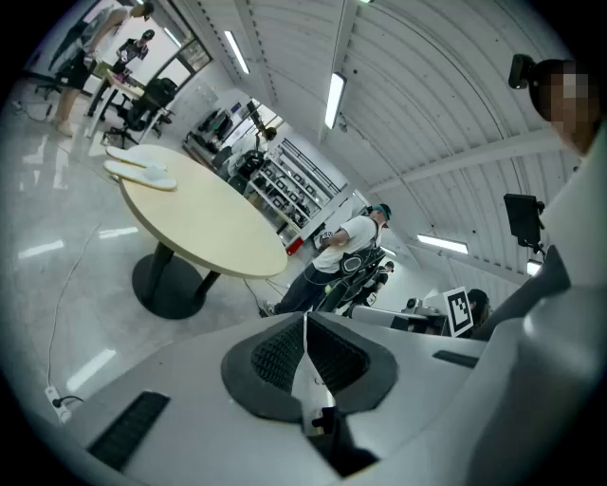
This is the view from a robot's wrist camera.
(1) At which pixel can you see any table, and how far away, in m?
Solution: (205, 223), 0.5 m
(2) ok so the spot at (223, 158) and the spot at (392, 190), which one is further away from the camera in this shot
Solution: spot at (392, 190)
